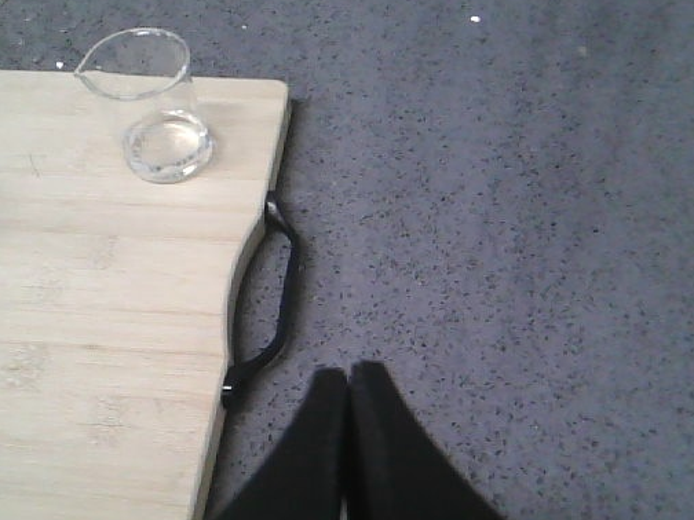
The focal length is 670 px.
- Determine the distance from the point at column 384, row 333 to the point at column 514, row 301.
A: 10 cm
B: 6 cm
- B
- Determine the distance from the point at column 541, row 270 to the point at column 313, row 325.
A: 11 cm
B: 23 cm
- A
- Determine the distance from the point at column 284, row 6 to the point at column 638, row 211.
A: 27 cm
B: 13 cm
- A
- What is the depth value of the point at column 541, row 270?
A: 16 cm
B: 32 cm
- B
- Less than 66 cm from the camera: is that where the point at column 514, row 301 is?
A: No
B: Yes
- B
